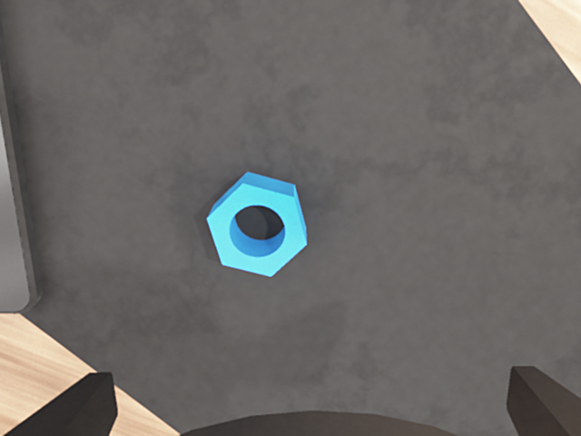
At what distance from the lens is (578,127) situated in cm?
18.7

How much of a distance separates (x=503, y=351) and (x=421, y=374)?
0.122 feet

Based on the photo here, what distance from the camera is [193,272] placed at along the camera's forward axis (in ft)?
0.686

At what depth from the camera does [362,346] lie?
0.220m

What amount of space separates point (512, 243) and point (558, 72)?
0.068 meters

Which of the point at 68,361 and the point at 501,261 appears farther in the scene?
the point at 68,361

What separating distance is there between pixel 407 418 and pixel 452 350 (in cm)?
4.0

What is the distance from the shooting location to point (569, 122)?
18.6 cm

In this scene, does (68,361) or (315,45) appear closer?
(315,45)

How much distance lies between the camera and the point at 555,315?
0.699 feet

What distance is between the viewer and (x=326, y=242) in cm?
20.4

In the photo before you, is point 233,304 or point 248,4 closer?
point 248,4

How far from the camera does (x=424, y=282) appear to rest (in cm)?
20.9

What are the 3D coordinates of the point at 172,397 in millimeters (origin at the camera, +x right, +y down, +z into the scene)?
(-53, 80, 230)

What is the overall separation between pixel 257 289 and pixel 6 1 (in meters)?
0.136

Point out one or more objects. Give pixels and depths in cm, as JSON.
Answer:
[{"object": "nut", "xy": [248, 247], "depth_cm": 19.4}]

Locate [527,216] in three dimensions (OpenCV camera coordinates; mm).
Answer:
(95, -1, 199)

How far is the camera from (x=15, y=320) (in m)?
0.219
